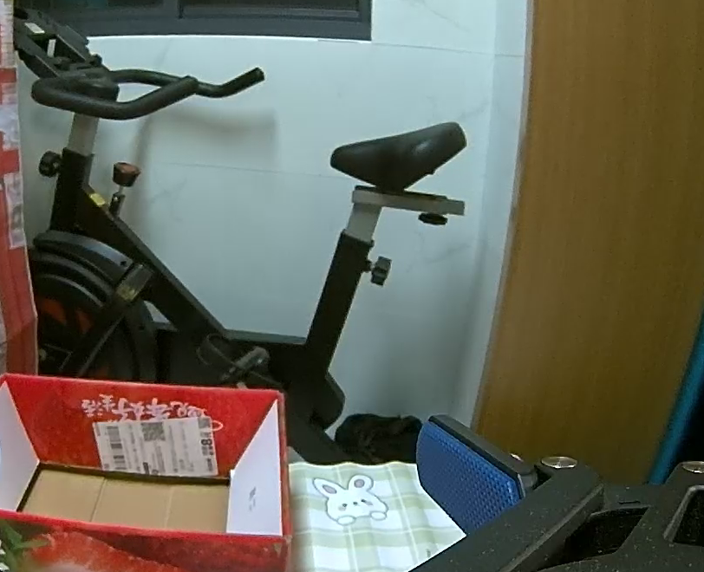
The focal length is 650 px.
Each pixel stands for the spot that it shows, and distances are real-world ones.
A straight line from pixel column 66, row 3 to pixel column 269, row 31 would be 62 cm long.
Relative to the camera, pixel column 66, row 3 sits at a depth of 153 cm.
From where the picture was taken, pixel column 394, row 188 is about 111 cm away.
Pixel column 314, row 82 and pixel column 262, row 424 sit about 92 cm from each other.
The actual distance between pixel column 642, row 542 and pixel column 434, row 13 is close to 138 cm.
